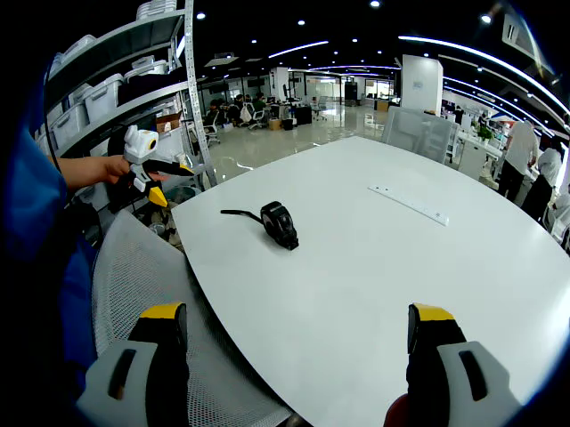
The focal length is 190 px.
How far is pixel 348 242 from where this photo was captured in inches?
16.52

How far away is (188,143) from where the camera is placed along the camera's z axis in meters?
1.360

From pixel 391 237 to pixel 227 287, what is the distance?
39.2cm

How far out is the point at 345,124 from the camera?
15.271ft

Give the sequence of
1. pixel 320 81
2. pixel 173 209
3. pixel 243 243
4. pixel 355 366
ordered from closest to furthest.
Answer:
pixel 355 366 → pixel 243 243 → pixel 173 209 → pixel 320 81

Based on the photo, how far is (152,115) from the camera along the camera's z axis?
1448 mm

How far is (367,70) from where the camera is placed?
15.740 feet

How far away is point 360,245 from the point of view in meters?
0.410

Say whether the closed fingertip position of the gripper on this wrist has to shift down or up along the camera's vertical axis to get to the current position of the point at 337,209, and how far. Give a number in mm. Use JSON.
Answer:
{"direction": "up", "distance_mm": 85}

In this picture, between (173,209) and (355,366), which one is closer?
(355,366)

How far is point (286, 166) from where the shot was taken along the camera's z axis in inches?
30.77

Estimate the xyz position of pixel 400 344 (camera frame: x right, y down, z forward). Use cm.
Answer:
(17.9, 21.1, 22.2)

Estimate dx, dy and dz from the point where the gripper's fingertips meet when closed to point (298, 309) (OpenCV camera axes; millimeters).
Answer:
(7, 98, 179)

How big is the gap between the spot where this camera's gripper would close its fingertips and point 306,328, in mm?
193

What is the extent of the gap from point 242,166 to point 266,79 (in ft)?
15.408

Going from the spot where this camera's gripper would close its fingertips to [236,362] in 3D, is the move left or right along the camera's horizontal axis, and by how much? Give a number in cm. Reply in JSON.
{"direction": "left", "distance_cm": 9.8}

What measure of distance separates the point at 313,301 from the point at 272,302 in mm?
76

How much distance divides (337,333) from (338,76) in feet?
23.843

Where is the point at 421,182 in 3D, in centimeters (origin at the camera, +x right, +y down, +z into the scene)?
(51.8, -14.1, 62.0)

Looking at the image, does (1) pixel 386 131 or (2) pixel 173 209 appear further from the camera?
(1) pixel 386 131

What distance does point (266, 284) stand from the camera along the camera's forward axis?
0.350 m

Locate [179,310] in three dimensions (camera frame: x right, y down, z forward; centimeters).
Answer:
(-6.4, 5.2, 8.4)

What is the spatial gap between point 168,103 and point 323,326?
2398 millimetres

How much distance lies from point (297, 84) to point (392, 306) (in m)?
6.817

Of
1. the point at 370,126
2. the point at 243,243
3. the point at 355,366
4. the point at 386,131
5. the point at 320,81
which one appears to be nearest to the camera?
the point at 355,366

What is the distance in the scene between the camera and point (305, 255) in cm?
40.1

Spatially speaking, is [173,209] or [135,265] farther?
[173,209]
